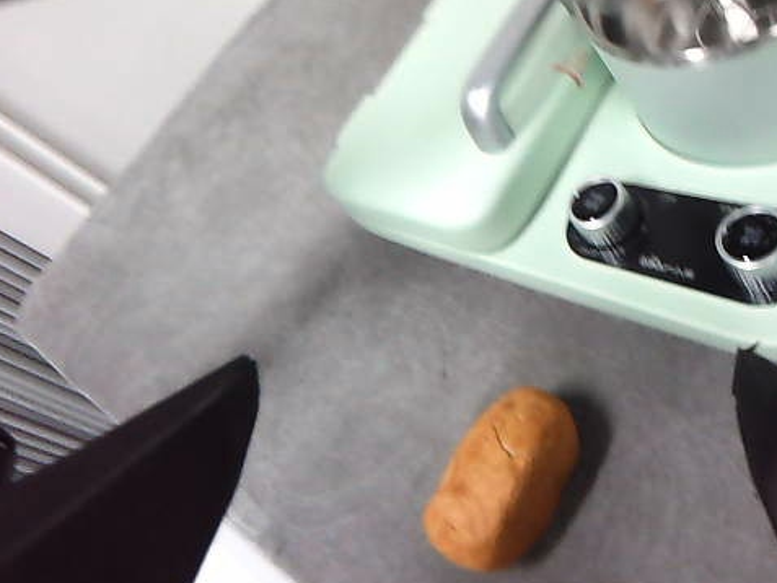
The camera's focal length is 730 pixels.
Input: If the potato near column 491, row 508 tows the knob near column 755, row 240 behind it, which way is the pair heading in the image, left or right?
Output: left
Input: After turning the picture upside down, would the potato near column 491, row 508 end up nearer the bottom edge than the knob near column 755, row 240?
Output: no
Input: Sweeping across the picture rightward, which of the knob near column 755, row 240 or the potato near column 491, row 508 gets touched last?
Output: the knob
